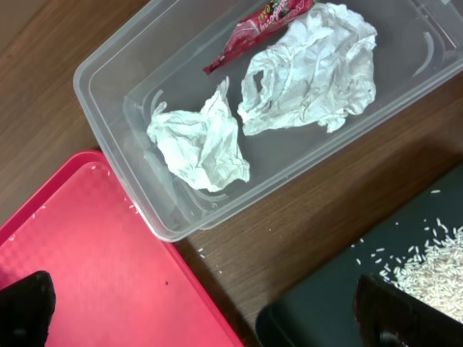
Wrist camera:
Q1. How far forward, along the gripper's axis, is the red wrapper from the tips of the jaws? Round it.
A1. 28 cm

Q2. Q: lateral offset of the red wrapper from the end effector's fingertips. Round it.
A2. 5 cm right

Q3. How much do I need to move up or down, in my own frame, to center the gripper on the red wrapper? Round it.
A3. 7 cm up

